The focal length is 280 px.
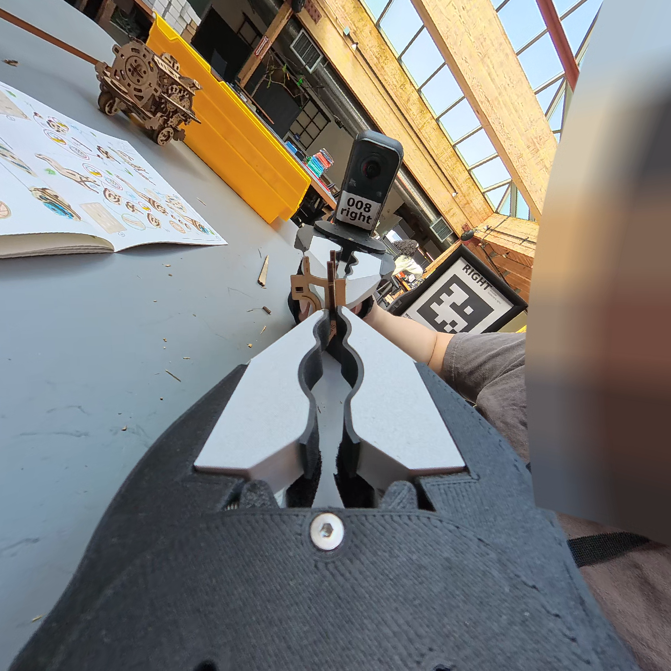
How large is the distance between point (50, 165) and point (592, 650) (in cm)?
30.0

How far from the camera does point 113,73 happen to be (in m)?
0.299

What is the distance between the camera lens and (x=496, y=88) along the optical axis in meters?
3.394

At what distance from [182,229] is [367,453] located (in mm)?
270

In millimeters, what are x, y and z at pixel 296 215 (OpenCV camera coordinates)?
(-305, -945, 2222)

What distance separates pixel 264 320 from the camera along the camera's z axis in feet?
0.884

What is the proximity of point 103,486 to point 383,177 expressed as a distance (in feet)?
0.908

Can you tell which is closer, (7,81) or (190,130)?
(7,81)

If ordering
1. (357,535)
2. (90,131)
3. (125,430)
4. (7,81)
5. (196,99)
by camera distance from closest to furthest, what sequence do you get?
(357,535) → (125,430) → (7,81) → (90,131) → (196,99)

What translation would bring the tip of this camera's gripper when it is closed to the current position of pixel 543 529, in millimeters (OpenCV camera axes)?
(40, 51, -99)

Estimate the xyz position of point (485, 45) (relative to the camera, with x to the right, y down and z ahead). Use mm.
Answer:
(1725, -3320, 3227)

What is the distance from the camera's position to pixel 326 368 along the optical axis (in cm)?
30.3

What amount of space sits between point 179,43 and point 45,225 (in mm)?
439

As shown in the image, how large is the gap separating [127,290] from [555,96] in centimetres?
656.1

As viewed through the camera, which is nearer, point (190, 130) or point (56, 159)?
point (56, 159)

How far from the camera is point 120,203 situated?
205 mm

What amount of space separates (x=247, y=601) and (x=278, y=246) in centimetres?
47.9

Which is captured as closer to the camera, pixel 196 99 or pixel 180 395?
pixel 180 395

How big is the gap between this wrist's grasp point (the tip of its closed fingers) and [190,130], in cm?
48.2

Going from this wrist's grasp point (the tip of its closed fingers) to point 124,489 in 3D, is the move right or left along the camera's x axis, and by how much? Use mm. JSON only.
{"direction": "left", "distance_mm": 45}

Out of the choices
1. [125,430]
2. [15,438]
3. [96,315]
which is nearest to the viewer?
[15,438]

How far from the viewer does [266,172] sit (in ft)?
1.544

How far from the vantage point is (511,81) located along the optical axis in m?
3.368

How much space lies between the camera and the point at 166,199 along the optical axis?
27.7cm

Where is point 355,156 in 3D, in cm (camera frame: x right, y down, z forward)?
(1.7, -15.5, 24.3)

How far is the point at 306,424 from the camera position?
7.5 cm

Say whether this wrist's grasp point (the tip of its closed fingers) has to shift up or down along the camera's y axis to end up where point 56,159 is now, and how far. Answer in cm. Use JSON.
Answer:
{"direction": "up", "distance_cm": 10.1}
